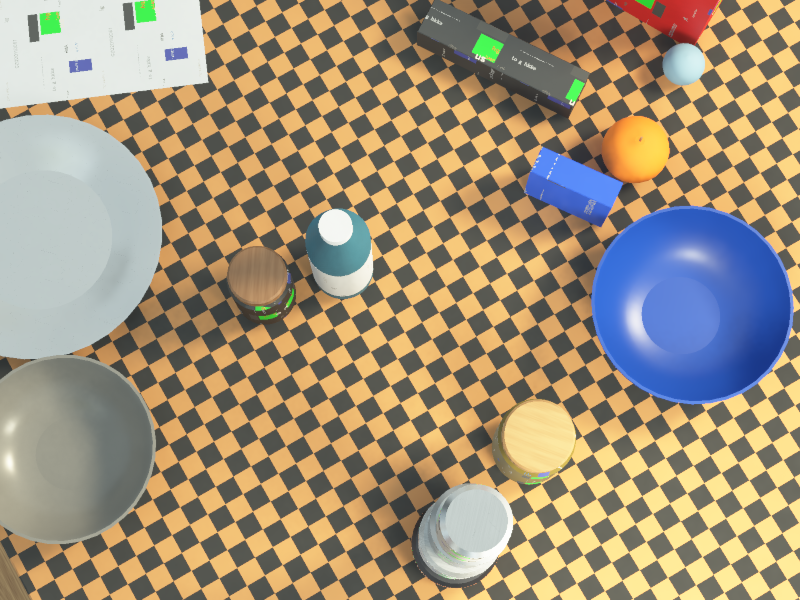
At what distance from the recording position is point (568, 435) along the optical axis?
4.548 feet

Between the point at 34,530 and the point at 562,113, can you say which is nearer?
the point at 34,530

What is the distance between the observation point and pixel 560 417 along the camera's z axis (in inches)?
54.70

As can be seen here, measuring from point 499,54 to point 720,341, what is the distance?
1.194 feet

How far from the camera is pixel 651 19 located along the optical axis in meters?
1.571

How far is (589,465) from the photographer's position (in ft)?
4.922

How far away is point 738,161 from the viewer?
5.117 feet

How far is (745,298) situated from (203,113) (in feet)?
1.910

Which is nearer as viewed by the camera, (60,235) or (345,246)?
(345,246)

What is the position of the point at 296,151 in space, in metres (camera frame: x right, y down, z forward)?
(-0.106, -0.152, 1.562)

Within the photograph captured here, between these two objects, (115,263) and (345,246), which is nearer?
(345,246)

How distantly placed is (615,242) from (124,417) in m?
0.510

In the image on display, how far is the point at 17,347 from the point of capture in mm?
1504

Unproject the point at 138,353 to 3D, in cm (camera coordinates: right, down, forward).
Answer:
(-26.2, 5.4, 152.2)

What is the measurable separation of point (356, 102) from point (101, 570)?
536 millimetres

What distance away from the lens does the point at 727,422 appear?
1.508m

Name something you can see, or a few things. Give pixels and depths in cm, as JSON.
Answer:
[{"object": "jar", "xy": [533, 441], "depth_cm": 138.5}]

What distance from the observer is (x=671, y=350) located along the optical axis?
1518 millimetres
